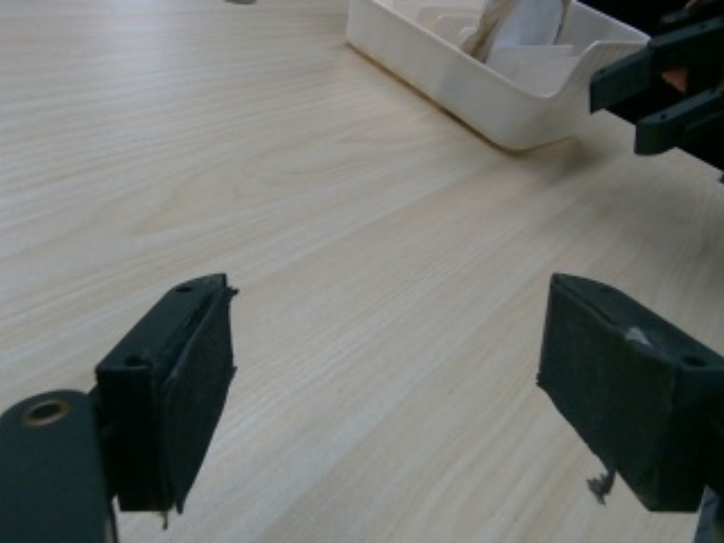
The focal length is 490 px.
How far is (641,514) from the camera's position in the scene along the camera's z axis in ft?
0.60

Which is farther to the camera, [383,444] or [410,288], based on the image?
[410,288]

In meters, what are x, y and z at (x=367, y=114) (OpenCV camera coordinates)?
(0.004, -0.118, 0.368)

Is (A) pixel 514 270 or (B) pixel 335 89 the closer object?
(A) pixel 514 270

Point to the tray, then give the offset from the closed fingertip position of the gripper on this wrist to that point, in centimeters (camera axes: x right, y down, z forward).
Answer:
[485, 87], offset (8.4, -14.2, 25.0)

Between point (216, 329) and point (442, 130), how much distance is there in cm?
33.2

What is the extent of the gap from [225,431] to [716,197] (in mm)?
460

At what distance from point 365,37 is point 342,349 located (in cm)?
33.2

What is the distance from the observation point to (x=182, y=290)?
89mm

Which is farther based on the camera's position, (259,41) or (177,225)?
(259,41)

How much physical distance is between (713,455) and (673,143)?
264 mm

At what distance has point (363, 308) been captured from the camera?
21.9 cm

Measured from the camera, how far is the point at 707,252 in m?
0.35

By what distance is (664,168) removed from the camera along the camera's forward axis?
451 mm

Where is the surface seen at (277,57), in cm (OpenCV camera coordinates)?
(-7.0, -17.6, 40.0)

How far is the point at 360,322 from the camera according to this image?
0.700 feet

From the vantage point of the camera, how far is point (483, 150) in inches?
14.83

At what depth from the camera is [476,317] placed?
236mm
